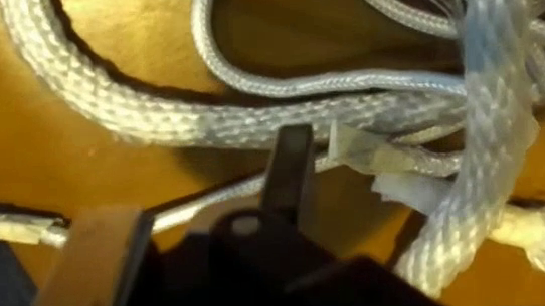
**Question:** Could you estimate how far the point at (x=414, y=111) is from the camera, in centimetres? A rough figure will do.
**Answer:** 22 cm.

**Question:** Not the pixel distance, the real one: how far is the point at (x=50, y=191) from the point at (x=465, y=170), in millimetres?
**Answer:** 141 mm.

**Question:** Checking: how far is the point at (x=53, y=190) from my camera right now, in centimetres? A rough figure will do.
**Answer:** 26 cm.

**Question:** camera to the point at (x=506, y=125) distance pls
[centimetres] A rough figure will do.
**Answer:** 18 cm.

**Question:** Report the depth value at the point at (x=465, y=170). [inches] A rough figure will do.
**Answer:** 8 in.

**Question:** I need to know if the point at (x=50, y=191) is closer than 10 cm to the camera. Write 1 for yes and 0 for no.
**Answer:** 0

